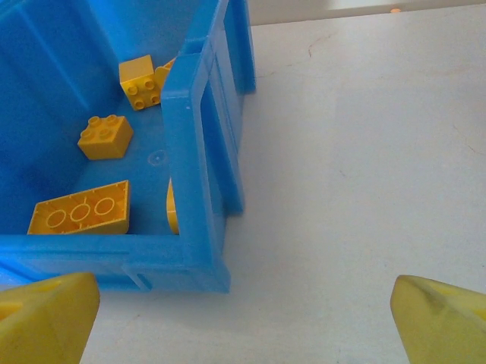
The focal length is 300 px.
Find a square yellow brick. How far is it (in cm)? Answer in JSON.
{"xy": [140, 87], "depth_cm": 27.2}
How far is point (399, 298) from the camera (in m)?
0.091
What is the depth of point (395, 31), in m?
0.314
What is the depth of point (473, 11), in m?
0.313
